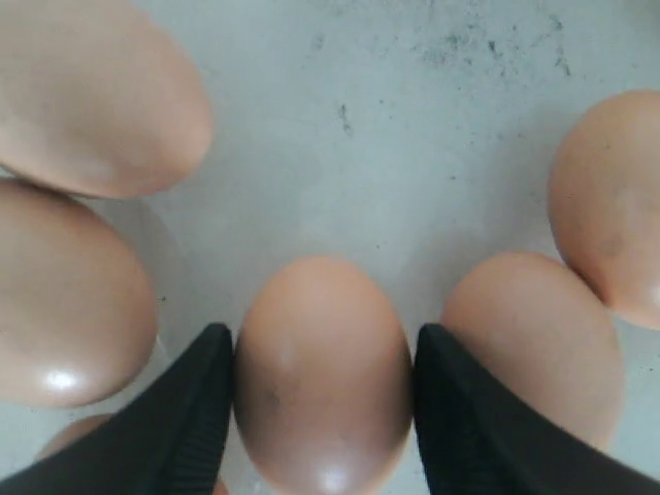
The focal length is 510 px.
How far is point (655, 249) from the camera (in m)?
0.107
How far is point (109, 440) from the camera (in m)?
0.072
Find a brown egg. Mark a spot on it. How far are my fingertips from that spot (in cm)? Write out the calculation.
Where the fingertips would meet: at (326, 360), depth ~ 12.0 cm
Brown egg: at (324, 371), depth ~ 10.2 cm
Forward = object depth - fingertip depth = 10.2 - 12.0 = -1.8 cm
Right of the fingertips ~ 0.0 cm
Down from the fingertips ~ -0.2 cm
Straight-line distance = sqrt(forward**2 + right**2 + down**2) = sqrt((-1.8)**2 + 0.0**2 + (-0.2)**2) = 1.8 cm
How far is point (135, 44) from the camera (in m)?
0.098
